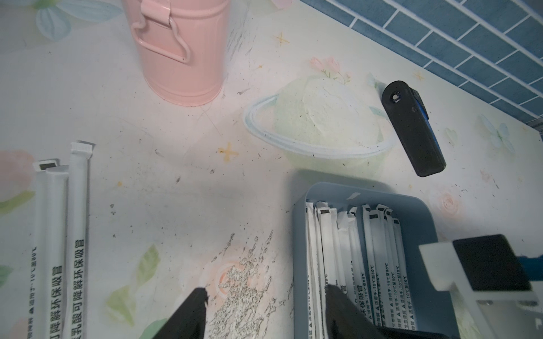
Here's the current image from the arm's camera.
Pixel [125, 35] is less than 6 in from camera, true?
no

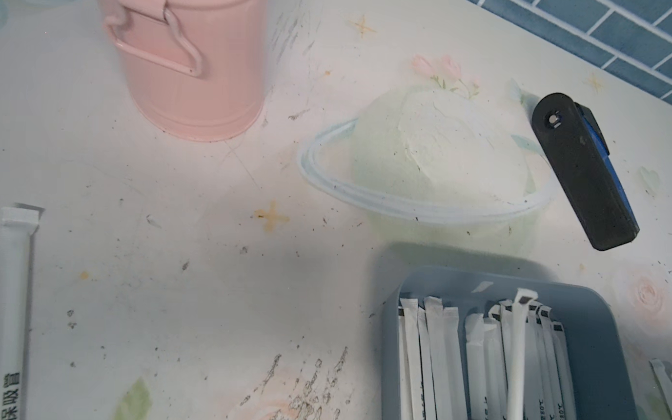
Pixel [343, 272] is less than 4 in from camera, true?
no

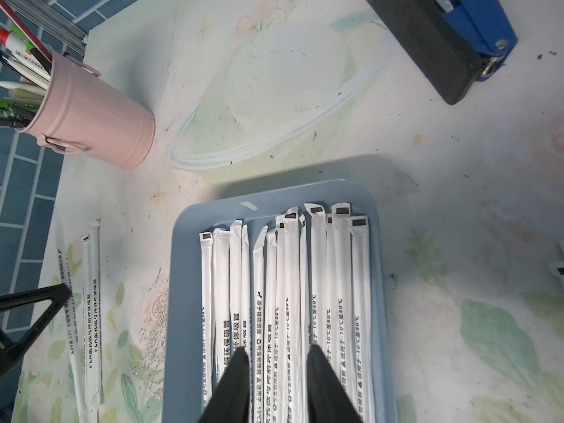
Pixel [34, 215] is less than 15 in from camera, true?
no

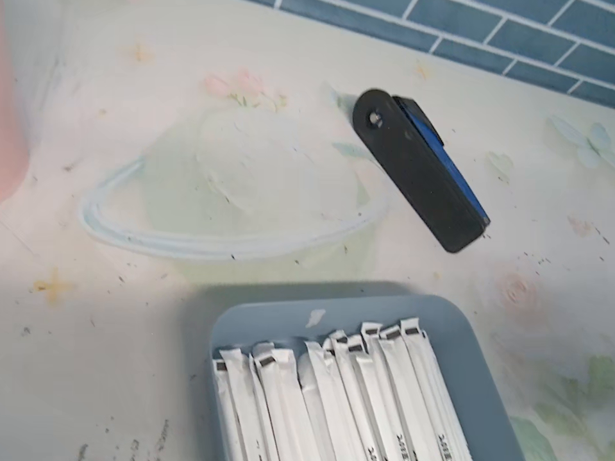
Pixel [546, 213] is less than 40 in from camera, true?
yes

